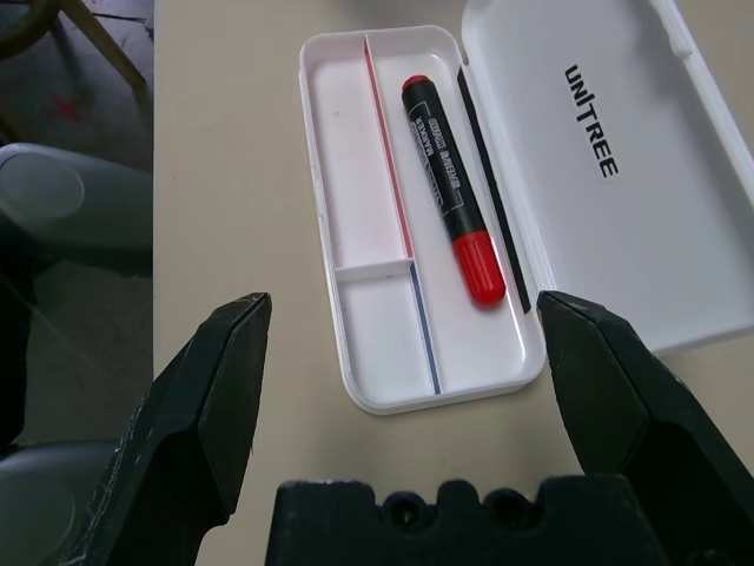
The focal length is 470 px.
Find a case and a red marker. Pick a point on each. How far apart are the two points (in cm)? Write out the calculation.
Case: pixel (606, 156), depth: about 17.9 cm
Red marker: pixel (438, 150), depth: about 22.3 cm
Difference across the image: about 6.0 cm
Depth difference = 22.3 - 17.9 = 4.4 cm
Total distance = sqrt(difference across the image^2 + depth difference^2) = sqrt(6.0^2 + 4.4^2) = 7.4 cm
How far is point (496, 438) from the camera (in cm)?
19.6
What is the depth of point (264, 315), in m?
0.113
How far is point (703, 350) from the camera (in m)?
0.216
